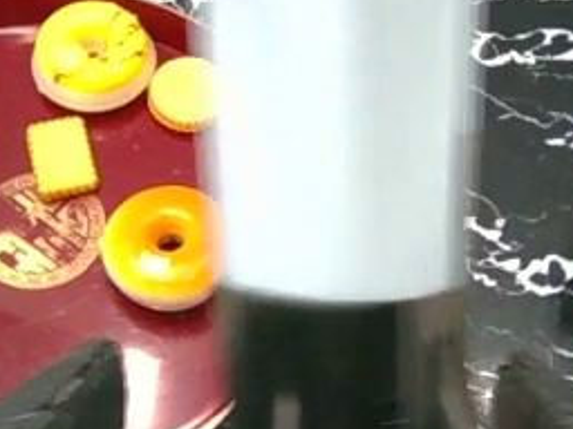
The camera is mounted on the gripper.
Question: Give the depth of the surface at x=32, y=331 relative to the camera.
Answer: I'd say 500 millimeters.

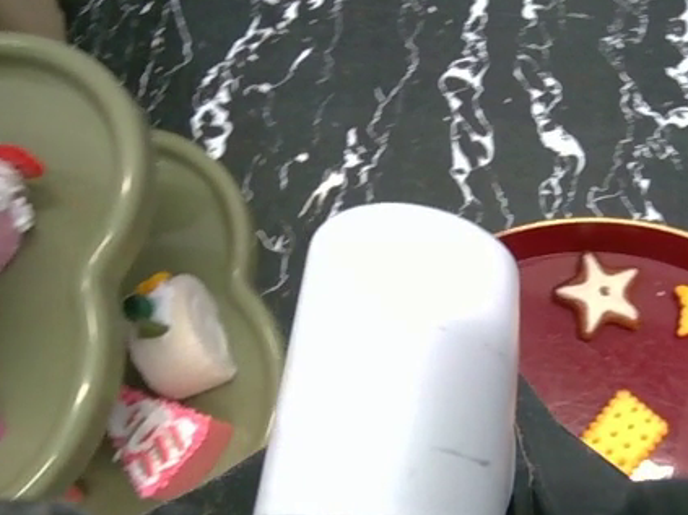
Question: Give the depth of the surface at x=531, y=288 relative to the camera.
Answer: I'd say 384 millimeters.

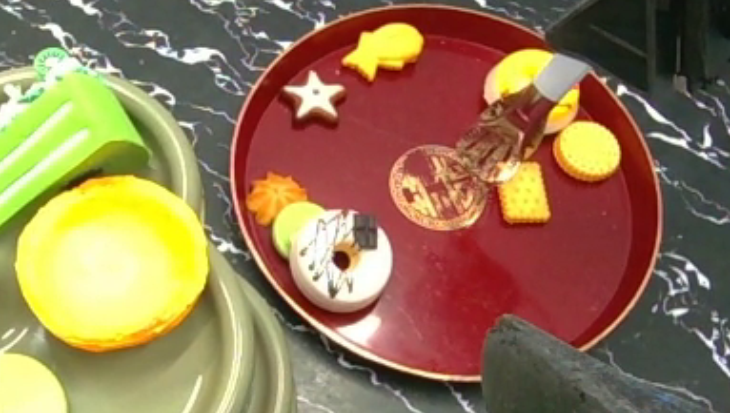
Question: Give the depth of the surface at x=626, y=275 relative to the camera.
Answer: I'd say 597 millimeters.

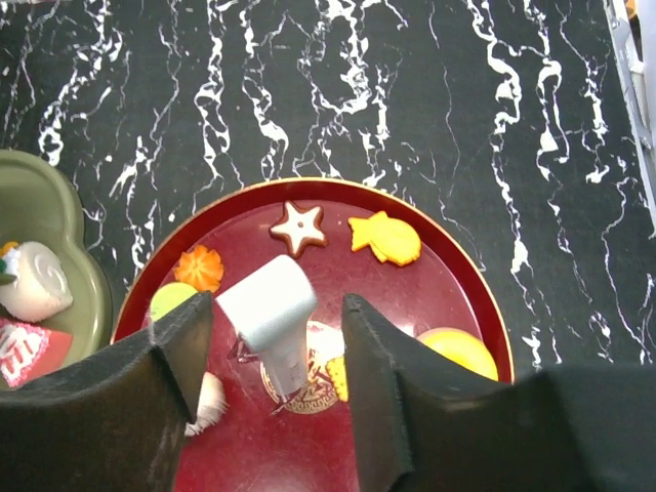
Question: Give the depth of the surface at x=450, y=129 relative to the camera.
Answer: I'd say 411 millimeters.

